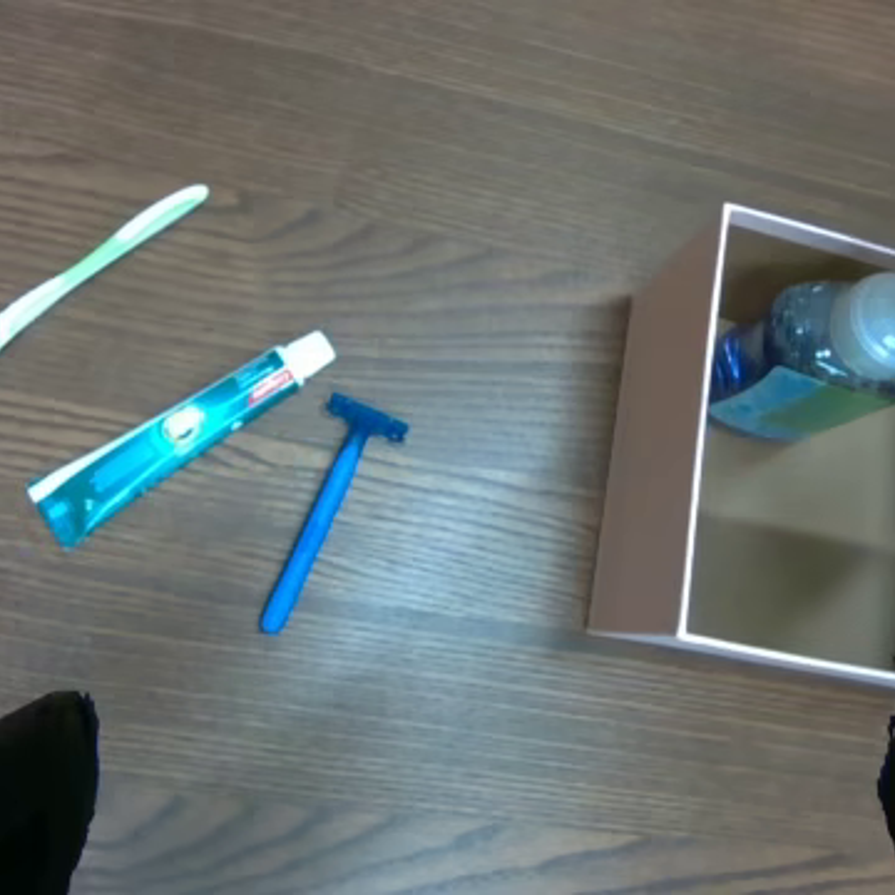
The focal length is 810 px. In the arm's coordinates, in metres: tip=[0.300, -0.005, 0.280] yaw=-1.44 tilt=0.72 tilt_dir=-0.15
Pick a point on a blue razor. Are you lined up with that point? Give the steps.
Blue razor: at (369, 421)
Going straight down, the gripper lands at: (340, 660)
Error right in the image ≈ 0.007 m
Error up in the image ≈ 0.111 m
Image right, in the arm's axes = (cos(yaw), sin(yaw)) = (cos(-1.44), sin(-1.44)) = (0.130, -0.991)
Image up, in the arm's axes = (-sin(yaw), cos(yaw)) = (0.991, 0.130)
Move = error right × image right + error up × image up = 0.007 × (0.130, -0.991) + 0.111 × (0.991, 0.130) = (0.111, 0.007) m
New position = tip + move = (0.300, -0.005) + (0.111, 0.007) = (0.411, 0.002) m
Length of the move = √(0.111² + 0.007²) = 0.111 m
Lined up (within 0.02 m)? 0.111 ≥ 0.02, so no
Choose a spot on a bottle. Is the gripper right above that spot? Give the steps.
Bottle: at (826, 361)
Going straight down, the gripper lands at: (340, 660)
Error right in the image ≈ 0.187 m
Error up in the image ≈ 0.126 m
Image right, in the arm's axes = (cos(yaw), sin(yaw)) = (cos(-1.44), sin(-1.44)) = (0.130, -0.991)
Image up, in the arm's axes = (-sin(yaw), cos(yaw)) = (0.991, 0.130)
Move = error right × image right + error up × image up = 0.187 × (0.130, -0.991) + 0.126 × (0.991, 0.130) = (0.149, -0.169) m
New position = tip + move = (0.300, -0.005) + (0.149, -0.169) = (0.449, -0.174) m
Length of the move = √(0.149² + (-0.169)²) = 0.225 m
Lined up (within 0.02 m)? 0.225 ≥ 0.02, so no
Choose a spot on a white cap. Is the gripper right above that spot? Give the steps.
White cap: at (307, 351)
Going straight down, the gripper lands at: (340, 660)
Error right in the image ≈ -0.025 m
Error up in the image ≈ 0.139 m
Image right, in the arm's axes = (cos(yaw), sin(yaw)) = (cos(-1.44), sin(-1.44)) = (0.130, -0.991)
Image up, in the arm's axes = (-sin(yaw), cos(yaw)) = (0.991, 0.130)
Move = error right × image right + error up × image up = -0.025 × (0.130, -0.991) + 0.139 × (0.991, 0.130) = (0.134, 0.043) m
New position = tip + move = (0.300, -0.005) + (0.134, 0.043) = (0.434, 0.038) m
Length of the move = √(0.134² + 0.043²) = 0.141 m
Lined up (within 0.02 m)? 0.141 ≥ 0.02, so no
